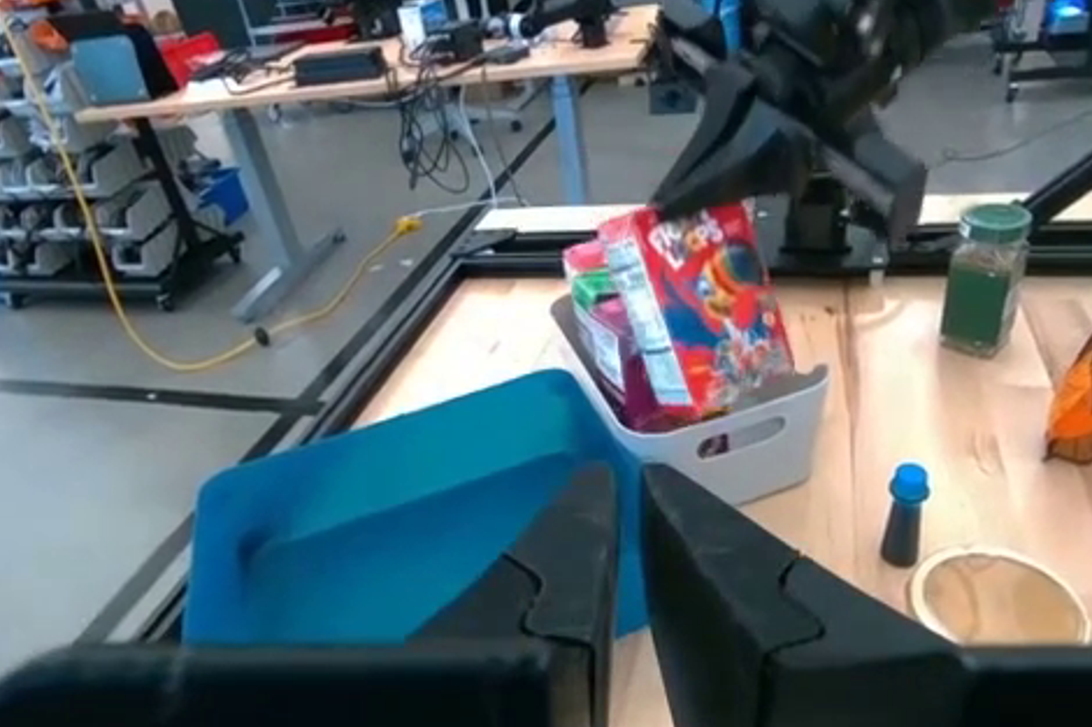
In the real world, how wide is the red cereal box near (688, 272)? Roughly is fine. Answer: Around 84 millimeters.
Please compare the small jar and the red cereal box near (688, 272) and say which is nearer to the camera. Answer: The red cereal box.
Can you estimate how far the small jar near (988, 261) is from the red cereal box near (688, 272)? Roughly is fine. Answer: Around 258 millimeters.
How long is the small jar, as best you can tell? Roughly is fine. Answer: Around 113 millimeters.
